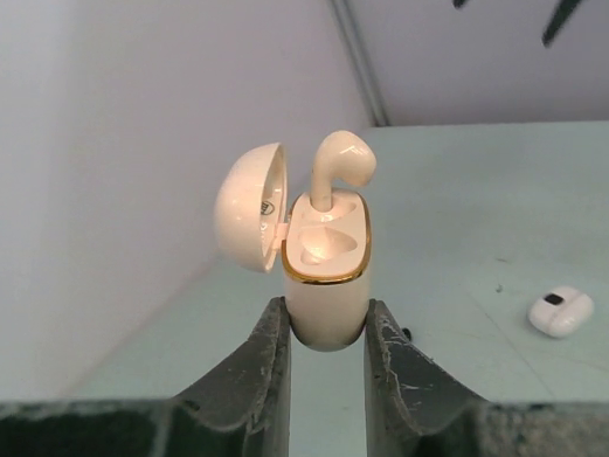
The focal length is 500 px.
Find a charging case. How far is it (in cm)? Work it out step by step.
Location: (319, 241)
Opposite edges: (236, 161), (366, 310)
Apparent span = sqrt((366 - 236)**2 + (310 - 161)**2) = 198 px
Physical span ~ 5.0 cm
Depth = focal length * physical span / apparent span = 500 * 5.0 / 198 = 12.6 cm
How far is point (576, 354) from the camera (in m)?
0.434
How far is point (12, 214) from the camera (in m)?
0.590
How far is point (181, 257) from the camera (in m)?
0.763
